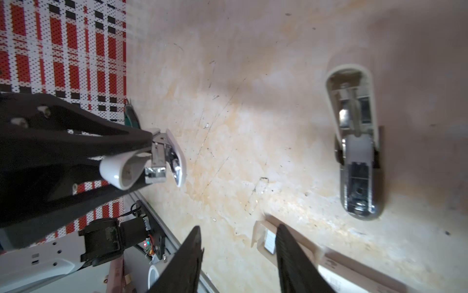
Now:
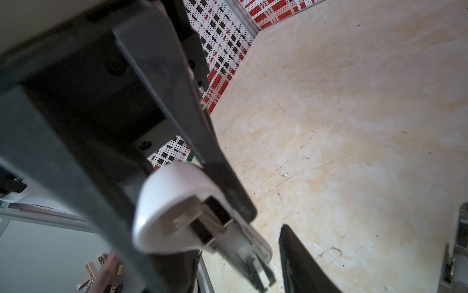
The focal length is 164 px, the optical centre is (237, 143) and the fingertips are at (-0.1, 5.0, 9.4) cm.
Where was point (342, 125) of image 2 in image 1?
[234, 39]
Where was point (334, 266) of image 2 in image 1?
[266, 194]
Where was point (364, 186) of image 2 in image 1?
[269, 101]
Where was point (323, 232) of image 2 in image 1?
[250, 167]
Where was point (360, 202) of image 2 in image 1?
[269, 121]
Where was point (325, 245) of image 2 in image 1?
[255, 179]
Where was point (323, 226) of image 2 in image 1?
[248, 162]
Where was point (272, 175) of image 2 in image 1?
[197, 132]
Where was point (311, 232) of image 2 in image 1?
[242, 171]
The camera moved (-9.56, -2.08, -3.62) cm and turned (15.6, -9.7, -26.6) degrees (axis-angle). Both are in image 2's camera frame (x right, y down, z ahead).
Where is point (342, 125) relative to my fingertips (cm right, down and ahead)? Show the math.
Same point in image 1: (234, 39)
Lens distortion: small
Without the rotation = (234, 39) rotated by (-15.6, 9.7, 26.6) degrees = (293, 105)
Parallax in x = 293 - 342 = -49 px
Pixels from centre = 293 - 237 = 56 px
Depth = (focal length * move right - pixels from centre * move ahead) / parallax = (164 * (-9.56) - 56 * (-3.62)) / (-49) = (-1567.84 - (-202.72)) / (-49) = -1365.12 / (-49) = 27.9 cm
Right of the camera ~ 17.9 cm
Down from the camera ~ -2.8 cm
Offset = (right, down, depth) - fingertips = (17.9, -2.8, 27.9) - (-0.1, 5.0, 9.4) = (18.0, -7.8, 18.5) cm
Between the fingers? no
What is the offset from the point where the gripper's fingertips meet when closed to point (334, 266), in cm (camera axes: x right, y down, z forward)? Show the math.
Same point in image 1: (266, 194)
Lens distortion: small
Without the rotation = (266, 194) rotated by (-15.6, 9.7, 26.6) degrees = (259, 267)
Parallax in x = 259 - 334 = -75 px
Pixels from centre = 259 - 237 = 22 px
Depth = (focal length * move right - pixels from centre * move ahead) / parallax = (164 * (-9.56) - 22 * (-3.62)) / (-75) = (-1567.84 - (-79.64)) / (-75) = -1488.2 / (-75) = 19.8 cm
Right of the camera ~ 11.7 cm
Down from the camera ~ 13.9 cm
Offset = (right, down, depth) - fingertips = (11.7, 13.9, 19.8) - (-0.1, 5.0, 9.4) = (11.8, 8.9, 10.4) cm
Between the fingers? no
